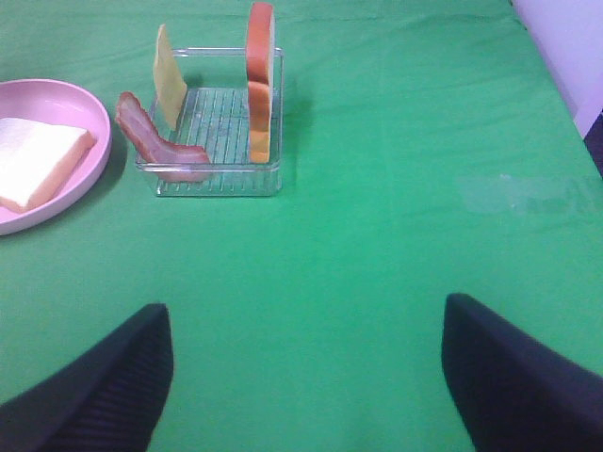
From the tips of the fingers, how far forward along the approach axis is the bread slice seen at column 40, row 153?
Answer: 13.9 in
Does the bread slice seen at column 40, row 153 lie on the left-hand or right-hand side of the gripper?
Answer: left
